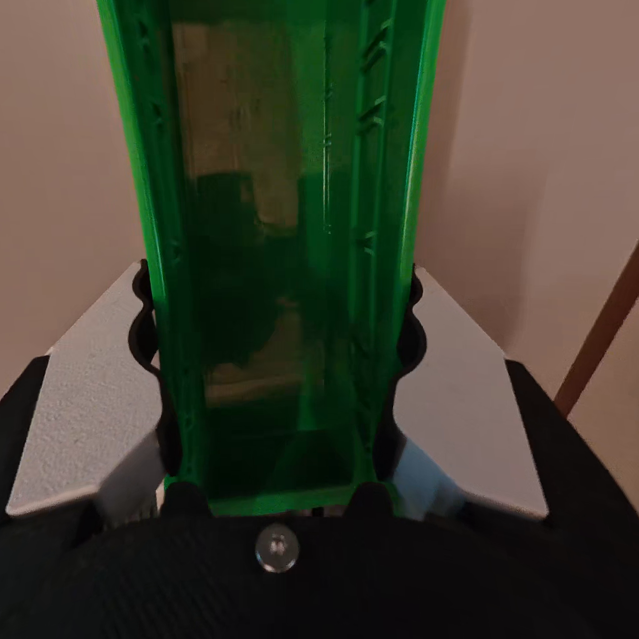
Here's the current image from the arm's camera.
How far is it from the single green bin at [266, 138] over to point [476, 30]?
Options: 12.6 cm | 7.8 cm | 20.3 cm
12.6 cm
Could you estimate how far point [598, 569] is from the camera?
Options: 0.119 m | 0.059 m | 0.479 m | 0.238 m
0.059 m
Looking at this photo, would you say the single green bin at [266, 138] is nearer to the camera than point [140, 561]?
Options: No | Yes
No
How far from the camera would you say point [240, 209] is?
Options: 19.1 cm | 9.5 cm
19.1 cm
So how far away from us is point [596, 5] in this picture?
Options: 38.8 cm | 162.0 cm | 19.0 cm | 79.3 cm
19.0 cm
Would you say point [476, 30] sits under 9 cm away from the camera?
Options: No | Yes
No
